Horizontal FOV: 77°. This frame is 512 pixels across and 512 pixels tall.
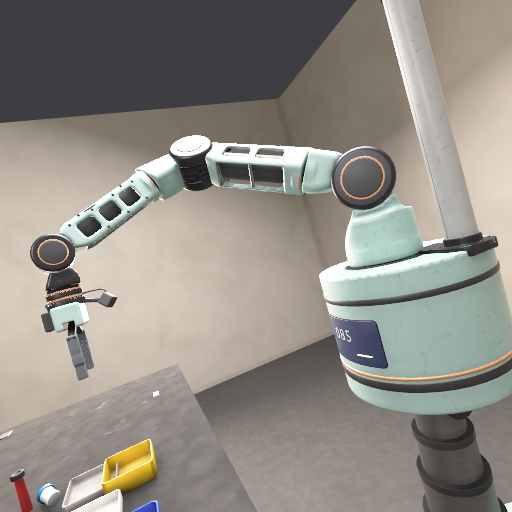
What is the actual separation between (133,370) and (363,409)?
1932 millimetres

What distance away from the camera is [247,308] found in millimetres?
3238

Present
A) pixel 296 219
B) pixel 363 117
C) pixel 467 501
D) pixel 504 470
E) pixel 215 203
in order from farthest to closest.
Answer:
pixel 296 219, pixel 215 203, pixel 363 117, pixel 504 470, pixel 467 501

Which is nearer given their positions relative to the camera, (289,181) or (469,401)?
(469,401)

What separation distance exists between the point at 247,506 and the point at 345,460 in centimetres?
141.8

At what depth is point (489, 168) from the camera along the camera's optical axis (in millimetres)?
1812

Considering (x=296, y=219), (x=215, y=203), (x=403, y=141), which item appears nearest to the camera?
(x=403, y=141)

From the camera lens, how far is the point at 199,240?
3.12 metres

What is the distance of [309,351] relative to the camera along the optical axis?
326.3 centimetres

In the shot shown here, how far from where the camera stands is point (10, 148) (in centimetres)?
261.6

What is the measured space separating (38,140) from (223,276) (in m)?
1.97

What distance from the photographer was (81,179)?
2.79 meters

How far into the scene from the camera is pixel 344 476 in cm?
152.3

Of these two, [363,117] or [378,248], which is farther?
[363,117]

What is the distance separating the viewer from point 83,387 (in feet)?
8.76

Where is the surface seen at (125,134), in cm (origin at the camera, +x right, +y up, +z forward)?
(-120.3, 112.0, 294.6)

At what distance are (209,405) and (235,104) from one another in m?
2.93

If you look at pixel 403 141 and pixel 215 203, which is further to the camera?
pixel 215 203

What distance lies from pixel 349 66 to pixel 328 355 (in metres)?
2.50

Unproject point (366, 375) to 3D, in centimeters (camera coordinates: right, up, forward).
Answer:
(21.1, -22.9, 61.2)

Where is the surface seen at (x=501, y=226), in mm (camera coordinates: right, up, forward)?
(1409, 169, 1834)

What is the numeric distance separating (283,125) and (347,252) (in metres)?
3.22

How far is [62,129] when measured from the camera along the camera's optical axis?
2.76 metres
